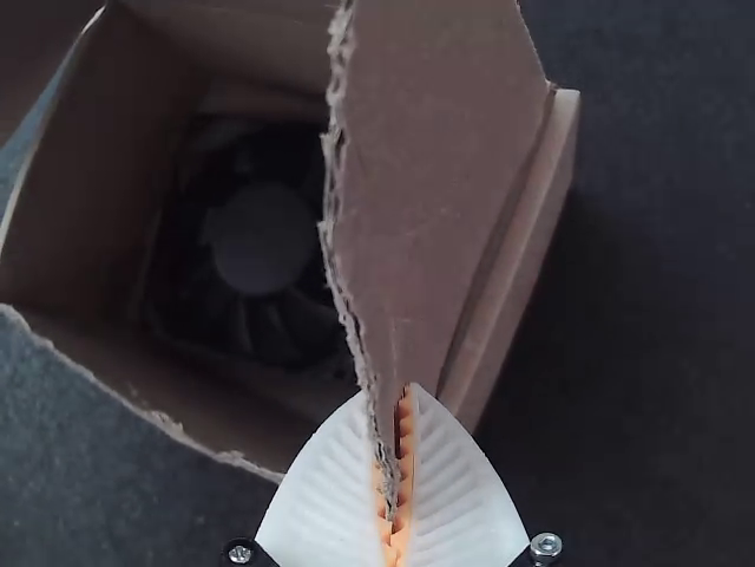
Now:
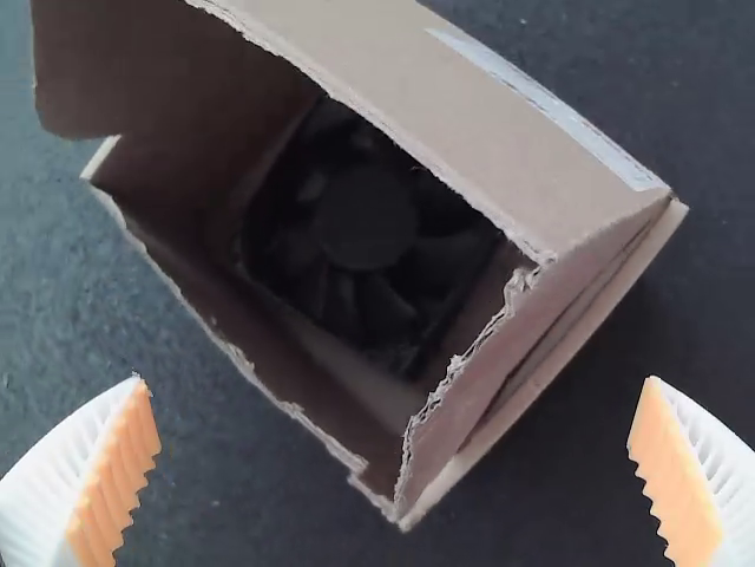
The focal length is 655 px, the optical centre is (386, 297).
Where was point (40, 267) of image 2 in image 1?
hidden
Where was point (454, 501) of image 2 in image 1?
hidden
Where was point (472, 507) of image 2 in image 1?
hidden
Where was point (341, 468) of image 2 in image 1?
hidden
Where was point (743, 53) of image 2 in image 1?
out of view
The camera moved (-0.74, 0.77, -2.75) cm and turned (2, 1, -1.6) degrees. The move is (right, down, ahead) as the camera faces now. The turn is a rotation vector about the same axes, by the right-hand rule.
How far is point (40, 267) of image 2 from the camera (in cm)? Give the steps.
Same point in image 1: hidden, so can't triangulate
Estimated depth ≈ 32.9 cm
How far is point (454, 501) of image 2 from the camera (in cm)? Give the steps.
Same point in image 1: hidden, so can't triangulate
Estimated depth ≈ 26.1 cm
